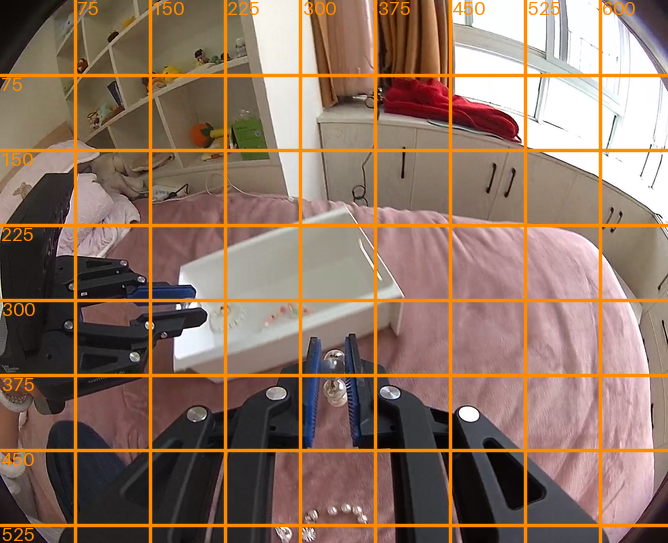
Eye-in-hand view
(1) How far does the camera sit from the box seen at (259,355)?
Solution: It's about 298 millimetres away.
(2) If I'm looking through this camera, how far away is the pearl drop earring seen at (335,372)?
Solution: That's 112 millimetres.
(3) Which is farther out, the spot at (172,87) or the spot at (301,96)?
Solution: It would be the spot at (301,96).
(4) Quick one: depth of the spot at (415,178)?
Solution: Maybe 891 millimetres.
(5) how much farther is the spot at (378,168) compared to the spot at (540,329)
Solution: 602 millimetres, approximately.
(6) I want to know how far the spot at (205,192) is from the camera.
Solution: I'd say 707 millimetres.
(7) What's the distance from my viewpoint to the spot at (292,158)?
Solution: Looks like 684 millimetres.
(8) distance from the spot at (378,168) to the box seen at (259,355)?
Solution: I get 832 millimetres.
